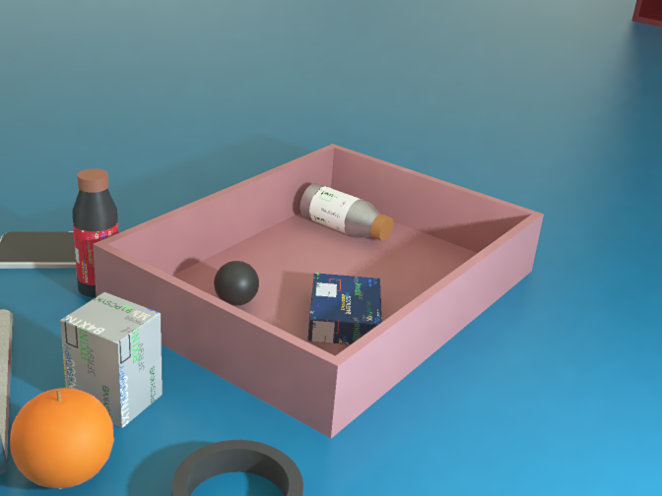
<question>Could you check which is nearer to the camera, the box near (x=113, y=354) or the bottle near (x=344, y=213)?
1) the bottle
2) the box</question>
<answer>2</answer>
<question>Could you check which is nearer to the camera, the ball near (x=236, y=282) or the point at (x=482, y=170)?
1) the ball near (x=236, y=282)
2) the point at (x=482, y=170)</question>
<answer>1</answer>
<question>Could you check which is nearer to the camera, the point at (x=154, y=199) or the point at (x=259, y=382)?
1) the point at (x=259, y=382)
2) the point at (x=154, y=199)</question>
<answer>1</answer>
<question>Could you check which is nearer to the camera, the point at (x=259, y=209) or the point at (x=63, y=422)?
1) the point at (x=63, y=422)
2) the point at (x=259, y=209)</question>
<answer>1</answer>
